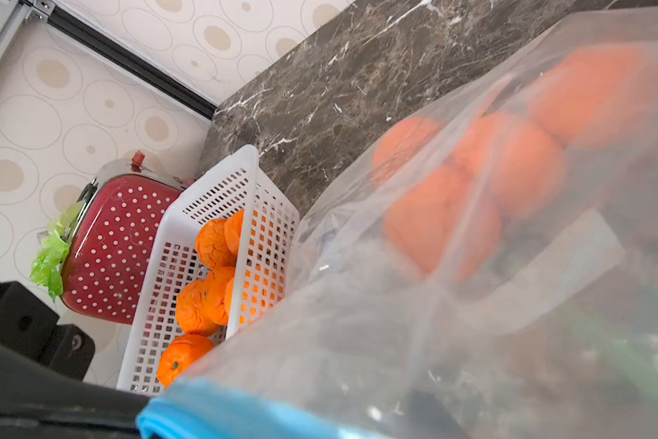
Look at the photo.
<question>Is the gap between the fingertips and the orange at <189, 347> smaller than 8 in?
[a] Yes [b] No</question>
<answer>[b]</answer>
<question>How big is the gap between the gripper tips and the white basket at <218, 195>?
[a] 16.5 in [b] 26.7 in [c] 10.2 in [d] 6.3 in</question>
<answer>[a]</answer>
